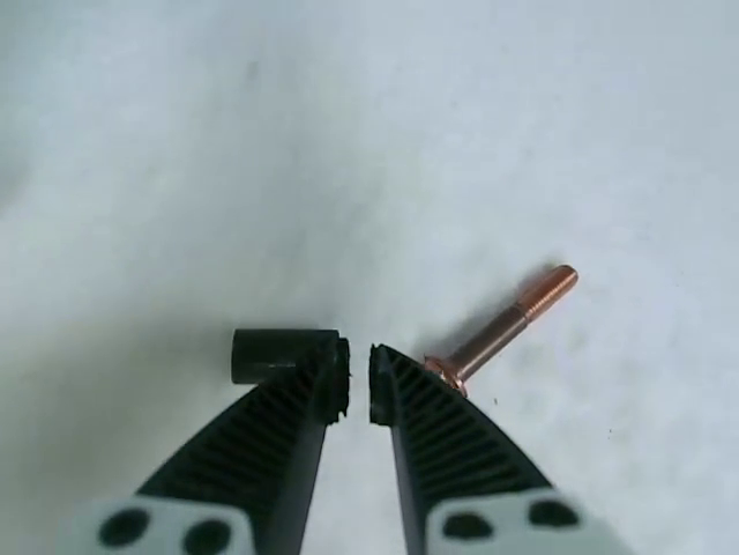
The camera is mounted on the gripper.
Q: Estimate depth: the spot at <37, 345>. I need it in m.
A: Somewhere near 0.168m.
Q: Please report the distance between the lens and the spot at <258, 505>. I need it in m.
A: Looks like 0.082m.
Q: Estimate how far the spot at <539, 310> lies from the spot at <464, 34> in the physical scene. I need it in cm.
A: 11.9cm
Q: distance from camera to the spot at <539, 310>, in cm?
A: The spot at <539, 310> sits about 18.8cm away.
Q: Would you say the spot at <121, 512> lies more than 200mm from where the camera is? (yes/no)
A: No.
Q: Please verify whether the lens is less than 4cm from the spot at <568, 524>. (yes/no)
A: No.
